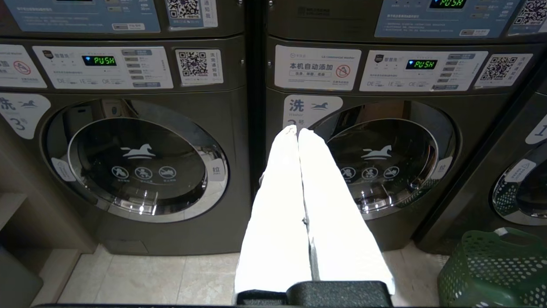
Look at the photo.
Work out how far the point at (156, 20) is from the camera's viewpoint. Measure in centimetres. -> 59
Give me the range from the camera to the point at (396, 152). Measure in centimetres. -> 90
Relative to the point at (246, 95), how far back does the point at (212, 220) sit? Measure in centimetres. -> 34
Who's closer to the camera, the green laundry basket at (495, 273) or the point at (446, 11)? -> point at (446, 11)
